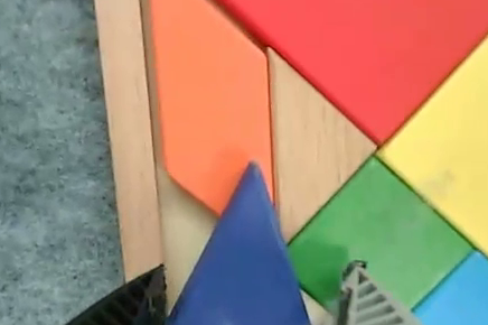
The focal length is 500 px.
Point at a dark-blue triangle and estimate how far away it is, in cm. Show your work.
Pixel: (238, 315)
Opposite edges: (168, 324), (297, 283)
Size in pixels = √((297 − 168)² + (324 − 283)²) = 135 px
Actual size ≈ 3.2 cm
Depth = focal length × actual size ÷ size in pixels = 500 × 3.2 ÷ 135 = 11.9 cm
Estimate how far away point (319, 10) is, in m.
0.112
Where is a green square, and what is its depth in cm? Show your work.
Pixel: (375, 221)
Opposite edges: (325, 206), (421, 298)
Size in pixels = √((421 − 325)² + (298 − 206)²) = 133 px
Actual size ≈ 3.4 cm
Depth = focal length × actual size ÷ size in pixels = 500 × 3.4 ÷ 133 = 12.8 cm
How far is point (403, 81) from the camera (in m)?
0.115
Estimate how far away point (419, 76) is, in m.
0.115
